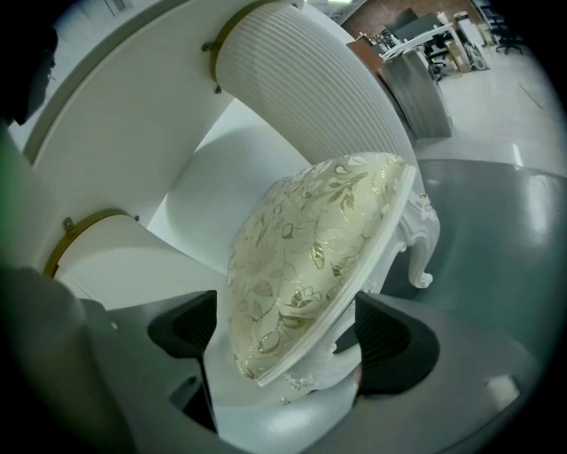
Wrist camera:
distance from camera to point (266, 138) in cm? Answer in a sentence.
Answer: In this image, the depth of point (266, 138) is roughly 52.2 centimetres.
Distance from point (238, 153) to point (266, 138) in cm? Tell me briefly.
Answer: From point (266, 138) to point (238, 153) it is 13.8 centimetres.
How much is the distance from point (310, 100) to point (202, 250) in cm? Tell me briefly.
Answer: Going straight from point (310, 100) to point (202, 250) covers 63.6 centimetres.
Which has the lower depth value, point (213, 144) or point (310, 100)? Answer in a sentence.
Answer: When point (213, 144) and point (310, 100) are compared by distance to the camera, the closer is point (310, 100).
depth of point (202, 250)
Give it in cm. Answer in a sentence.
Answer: From where the picture was taken, point (202, 250) is about 53.2 centimetres away.
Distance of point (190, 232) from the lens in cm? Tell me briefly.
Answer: Looking through the camera, point (190, 232) is about 50.1 centimetres away.
